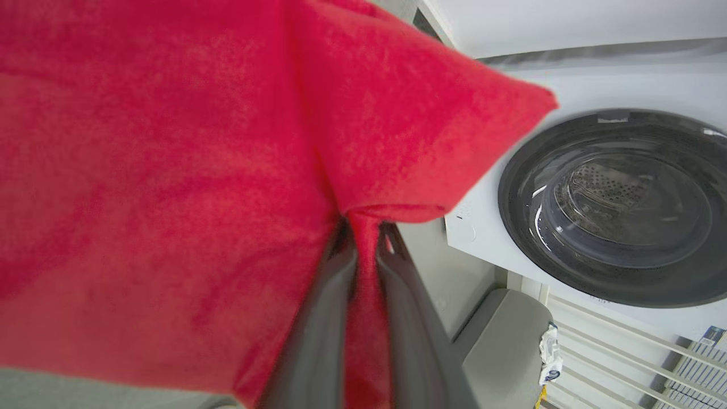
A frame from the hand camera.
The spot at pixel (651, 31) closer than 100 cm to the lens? Yes.
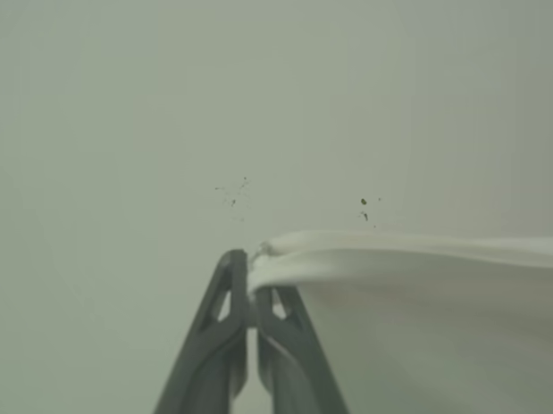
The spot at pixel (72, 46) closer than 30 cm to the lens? No.
